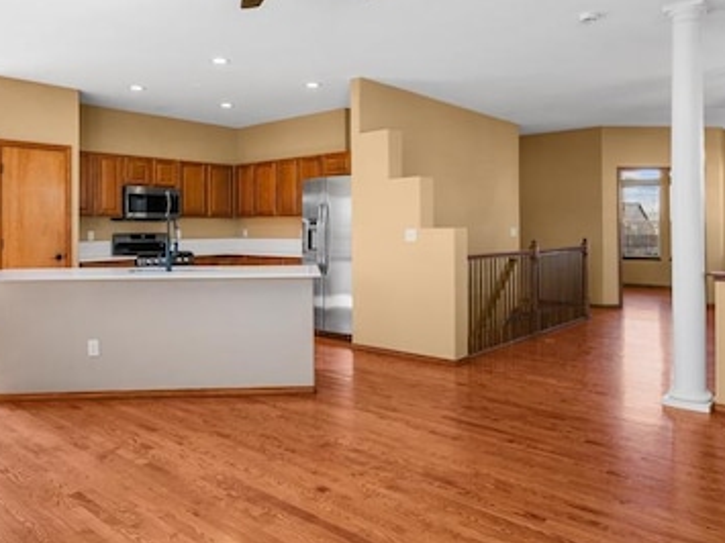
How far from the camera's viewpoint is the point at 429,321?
229 inches

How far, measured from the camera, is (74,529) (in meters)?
2.54

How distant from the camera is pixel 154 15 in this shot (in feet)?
13.2

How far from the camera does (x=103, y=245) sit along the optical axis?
724 centimetres

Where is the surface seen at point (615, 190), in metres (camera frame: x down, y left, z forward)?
(-1.28, -3.91, 9.19)

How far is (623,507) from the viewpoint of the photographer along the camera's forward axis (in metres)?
2.87

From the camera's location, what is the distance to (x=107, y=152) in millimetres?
7012

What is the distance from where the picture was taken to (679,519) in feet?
9.09

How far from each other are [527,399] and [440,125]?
389cm

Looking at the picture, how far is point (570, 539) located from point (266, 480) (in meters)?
1.46

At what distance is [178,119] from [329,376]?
456cm

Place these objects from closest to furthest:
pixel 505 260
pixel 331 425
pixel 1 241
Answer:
1. pixel 331 425
2. pixel 1 241
3. pixel 505 260

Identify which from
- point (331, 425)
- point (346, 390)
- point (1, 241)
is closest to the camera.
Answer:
point (331, 425)

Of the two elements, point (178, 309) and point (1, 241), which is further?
point (1, 241)

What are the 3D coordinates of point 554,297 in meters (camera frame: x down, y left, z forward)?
(0.31, -2.47, 7.71)

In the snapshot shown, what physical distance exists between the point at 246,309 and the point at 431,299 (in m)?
2.01

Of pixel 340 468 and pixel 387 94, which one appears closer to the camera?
pixel 340 468

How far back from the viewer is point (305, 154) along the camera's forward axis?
7635 mm

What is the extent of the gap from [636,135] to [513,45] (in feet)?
16.8

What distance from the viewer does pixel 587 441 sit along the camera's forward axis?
371 cm

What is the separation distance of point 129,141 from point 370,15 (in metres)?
4.39

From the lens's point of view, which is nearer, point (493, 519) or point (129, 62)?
point (493, 519)

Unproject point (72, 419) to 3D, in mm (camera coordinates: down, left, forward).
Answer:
(1006, 1995, 3951)
